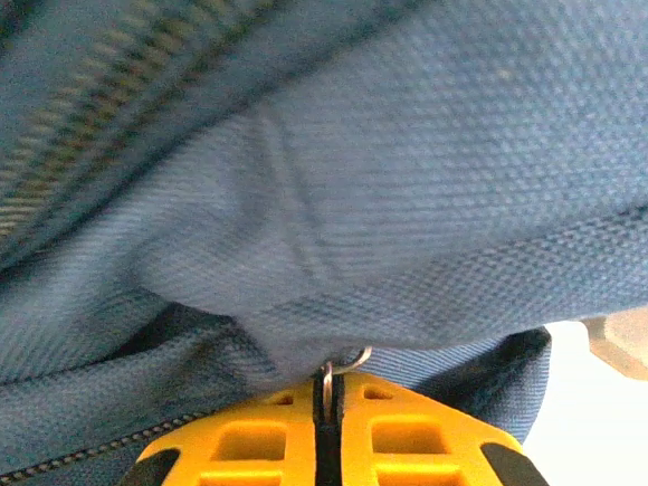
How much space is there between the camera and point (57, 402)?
69mm

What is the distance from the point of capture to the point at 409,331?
64 millimetres

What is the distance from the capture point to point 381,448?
0.238 feet

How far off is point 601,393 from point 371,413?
0.269 metres

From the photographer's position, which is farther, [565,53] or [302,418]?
[302,418]

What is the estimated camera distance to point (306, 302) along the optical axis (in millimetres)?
64

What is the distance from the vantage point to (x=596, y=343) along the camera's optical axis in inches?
10.76

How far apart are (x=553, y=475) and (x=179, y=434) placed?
0.251m

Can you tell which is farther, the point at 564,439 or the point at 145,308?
the point at 564,439

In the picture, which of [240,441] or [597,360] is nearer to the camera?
[240,441]

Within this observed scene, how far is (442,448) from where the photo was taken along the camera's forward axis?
64 millimetres

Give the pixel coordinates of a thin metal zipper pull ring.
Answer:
[330,373]

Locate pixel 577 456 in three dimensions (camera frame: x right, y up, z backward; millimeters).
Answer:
(149, -125, -256)

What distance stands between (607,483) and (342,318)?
298 mm

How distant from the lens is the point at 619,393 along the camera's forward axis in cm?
27.9

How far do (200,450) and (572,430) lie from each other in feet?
0.860

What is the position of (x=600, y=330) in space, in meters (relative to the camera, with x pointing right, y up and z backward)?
(0.175, -0.055, -0.276)

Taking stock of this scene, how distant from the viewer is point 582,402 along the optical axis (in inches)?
10.30
